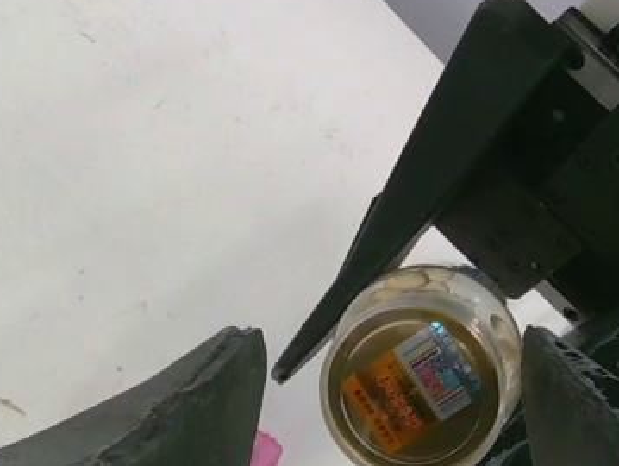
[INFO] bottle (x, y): (419, 380)
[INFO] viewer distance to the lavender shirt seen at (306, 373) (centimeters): lavender shirt not visible
